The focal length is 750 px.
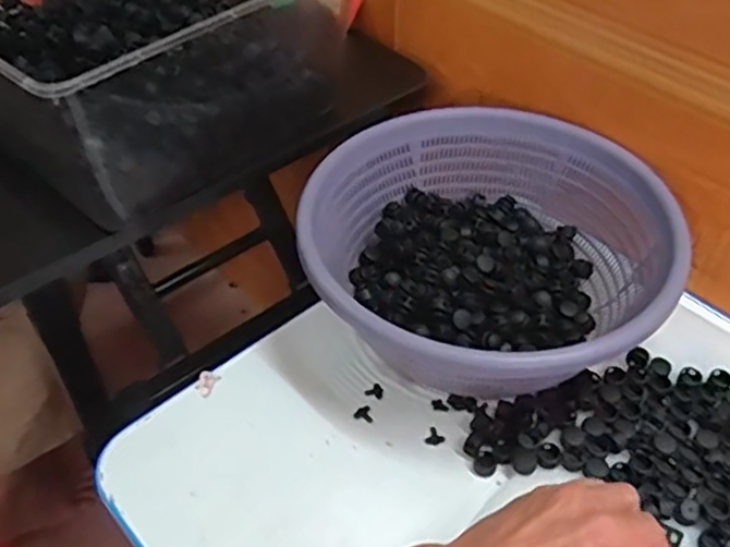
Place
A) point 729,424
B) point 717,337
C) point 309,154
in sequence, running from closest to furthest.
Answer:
point 729,424
point 717,337
point 309,154

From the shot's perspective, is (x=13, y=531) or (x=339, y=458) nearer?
(x=339, y=458)

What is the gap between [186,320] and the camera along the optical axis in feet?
5.241

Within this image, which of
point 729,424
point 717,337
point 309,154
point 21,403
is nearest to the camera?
point 729,424

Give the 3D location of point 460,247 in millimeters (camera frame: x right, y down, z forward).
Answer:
(83, -22, 650)

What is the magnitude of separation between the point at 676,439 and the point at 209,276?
1179mm

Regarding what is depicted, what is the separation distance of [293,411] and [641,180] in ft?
1.124

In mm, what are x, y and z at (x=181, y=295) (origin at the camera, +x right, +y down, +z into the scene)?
(-387, 47, 1576)

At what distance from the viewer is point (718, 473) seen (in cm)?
52.5

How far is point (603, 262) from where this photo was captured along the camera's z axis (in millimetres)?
662

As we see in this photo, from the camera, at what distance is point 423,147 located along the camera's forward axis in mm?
689

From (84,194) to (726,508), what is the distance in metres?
0.600

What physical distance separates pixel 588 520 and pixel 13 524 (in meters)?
1.022

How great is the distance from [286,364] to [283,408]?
0.136ft

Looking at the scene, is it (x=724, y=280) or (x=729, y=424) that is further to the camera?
(x=724, y=280)

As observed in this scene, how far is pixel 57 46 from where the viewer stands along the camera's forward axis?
26.88 inches

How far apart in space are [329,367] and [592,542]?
26.2cm

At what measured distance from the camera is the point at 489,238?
26.26 inches

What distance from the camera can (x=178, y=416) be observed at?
1.932 ft

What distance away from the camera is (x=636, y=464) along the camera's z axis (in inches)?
20.89

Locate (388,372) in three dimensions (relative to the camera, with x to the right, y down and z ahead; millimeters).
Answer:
(19, 80, 606)

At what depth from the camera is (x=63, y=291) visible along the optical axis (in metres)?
0.595

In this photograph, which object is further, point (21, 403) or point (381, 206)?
point (21, 403)
